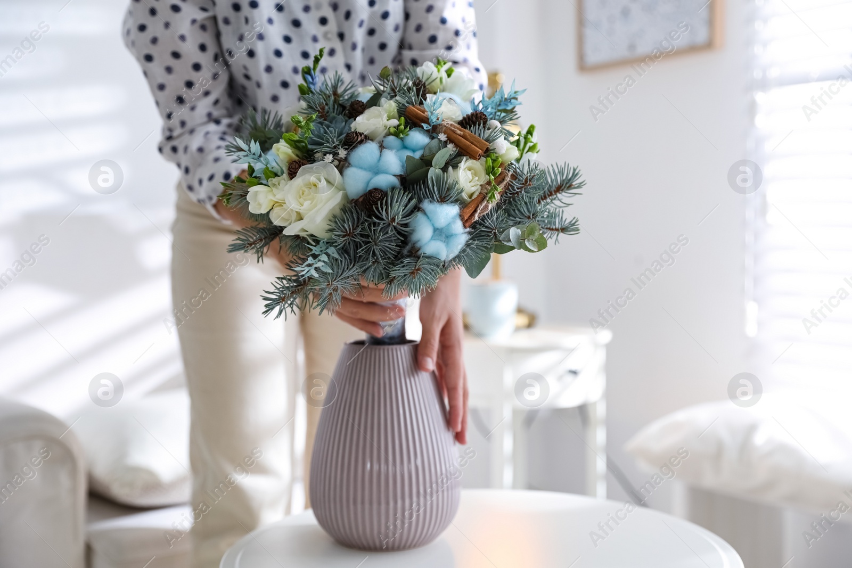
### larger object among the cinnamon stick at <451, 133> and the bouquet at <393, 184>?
The bouquet, I'd say.

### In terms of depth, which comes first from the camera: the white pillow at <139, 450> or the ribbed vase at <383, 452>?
The ribbed vase, it seems.

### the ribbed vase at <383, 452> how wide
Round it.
15 cm

